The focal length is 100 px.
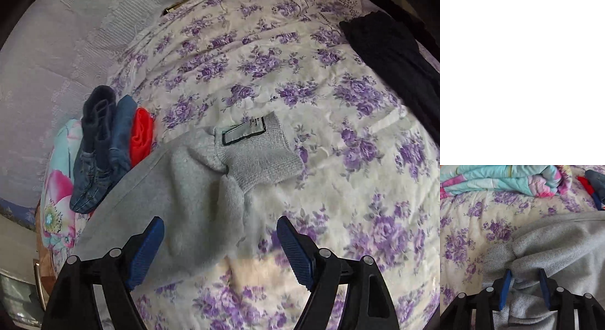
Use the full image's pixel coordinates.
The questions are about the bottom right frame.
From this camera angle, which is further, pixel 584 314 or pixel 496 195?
pixel 496 195

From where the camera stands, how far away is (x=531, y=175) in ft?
0.534

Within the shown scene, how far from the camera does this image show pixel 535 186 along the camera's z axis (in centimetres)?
17.4

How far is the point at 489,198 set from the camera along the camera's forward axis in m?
0.188

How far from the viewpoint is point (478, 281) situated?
0.430 ft

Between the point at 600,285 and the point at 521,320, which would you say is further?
the point at 600,285

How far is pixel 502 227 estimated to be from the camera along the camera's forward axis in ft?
0.537

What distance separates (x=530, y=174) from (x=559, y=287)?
0.683 ft

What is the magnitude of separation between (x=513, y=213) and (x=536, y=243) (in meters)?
0.089

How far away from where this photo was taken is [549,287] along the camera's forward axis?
3.03 inches

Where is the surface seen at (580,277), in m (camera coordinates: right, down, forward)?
(0.092, 0.047, 0.126)

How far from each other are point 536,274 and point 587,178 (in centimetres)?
40.5

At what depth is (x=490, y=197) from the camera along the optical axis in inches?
7.45

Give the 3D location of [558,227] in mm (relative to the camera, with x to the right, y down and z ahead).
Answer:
(47, -27, 120)

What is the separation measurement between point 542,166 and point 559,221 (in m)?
0.124

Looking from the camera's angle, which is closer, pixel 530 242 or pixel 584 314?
pixel 584 314

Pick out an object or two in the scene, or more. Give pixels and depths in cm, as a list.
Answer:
- red garment [585,184]: 24.5 cm
- ribbed cuff [499,258]: 11.4 cm

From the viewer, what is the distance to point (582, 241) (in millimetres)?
107
